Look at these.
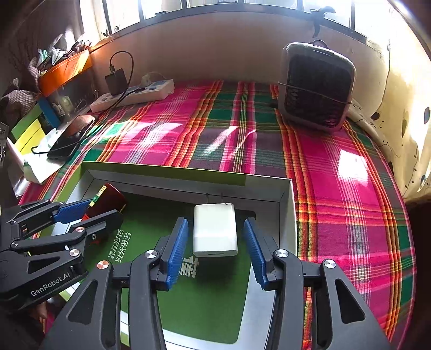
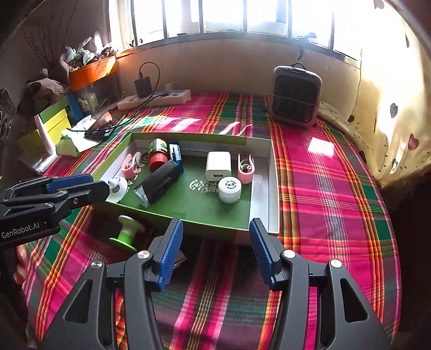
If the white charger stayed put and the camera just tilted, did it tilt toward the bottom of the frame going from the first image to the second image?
Yes.

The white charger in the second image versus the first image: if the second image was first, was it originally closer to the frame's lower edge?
No.

